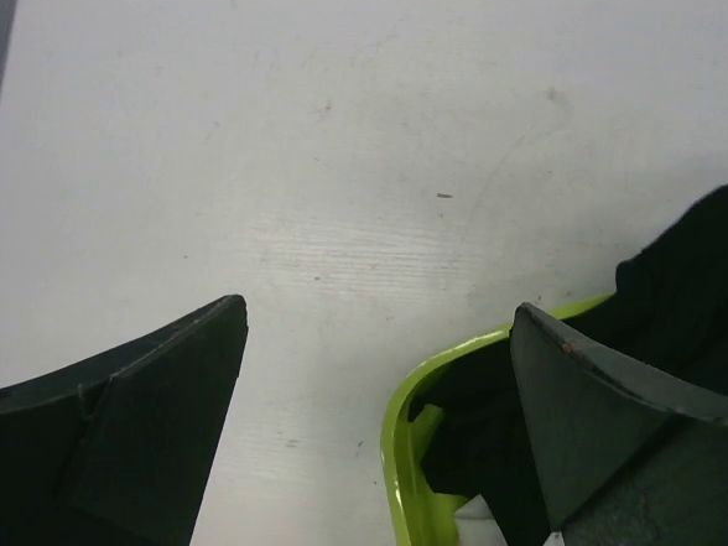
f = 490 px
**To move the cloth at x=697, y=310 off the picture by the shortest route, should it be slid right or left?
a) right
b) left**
a

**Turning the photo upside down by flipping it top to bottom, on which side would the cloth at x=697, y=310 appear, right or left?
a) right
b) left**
a

